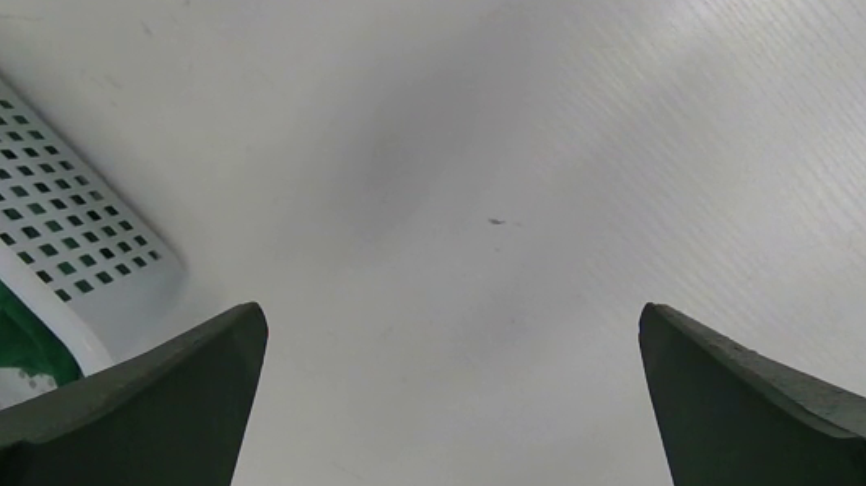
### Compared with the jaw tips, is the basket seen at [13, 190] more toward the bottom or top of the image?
top

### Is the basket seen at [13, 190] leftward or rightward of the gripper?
left

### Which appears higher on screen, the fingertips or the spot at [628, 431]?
the fingertips

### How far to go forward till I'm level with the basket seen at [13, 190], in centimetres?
11

